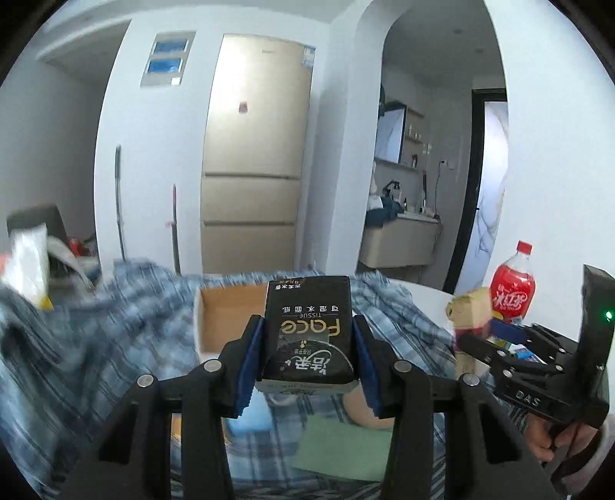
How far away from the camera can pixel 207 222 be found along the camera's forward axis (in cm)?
112.6

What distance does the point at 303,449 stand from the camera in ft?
0.569

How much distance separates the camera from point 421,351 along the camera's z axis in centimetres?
34.1

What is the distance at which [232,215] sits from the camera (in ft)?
3.803

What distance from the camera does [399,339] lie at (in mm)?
373

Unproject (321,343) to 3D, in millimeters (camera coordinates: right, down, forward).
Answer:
(6, 39, 104)

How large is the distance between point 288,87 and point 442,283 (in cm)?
206.4

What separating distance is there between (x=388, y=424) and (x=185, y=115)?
1824 millimetres

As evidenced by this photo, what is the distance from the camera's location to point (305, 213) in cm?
185.3

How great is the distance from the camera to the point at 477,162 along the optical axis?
152.8 cm

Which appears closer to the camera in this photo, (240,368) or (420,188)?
(240,368)

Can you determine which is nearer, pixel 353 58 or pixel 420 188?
pixel 353 58

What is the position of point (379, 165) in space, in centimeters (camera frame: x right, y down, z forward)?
(62.9, -82.2, 188.4)

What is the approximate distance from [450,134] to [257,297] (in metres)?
2.319

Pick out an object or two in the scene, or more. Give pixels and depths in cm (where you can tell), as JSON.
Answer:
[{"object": "black tissue pack", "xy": [308, 331], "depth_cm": 10.9}, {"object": "cardboard box", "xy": [227, 319], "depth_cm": 38.0}, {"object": "checked cloth", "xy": [96, 346]}]

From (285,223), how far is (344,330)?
3.925ft

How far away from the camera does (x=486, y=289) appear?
191 mm

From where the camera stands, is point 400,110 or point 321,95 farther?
point 400,110
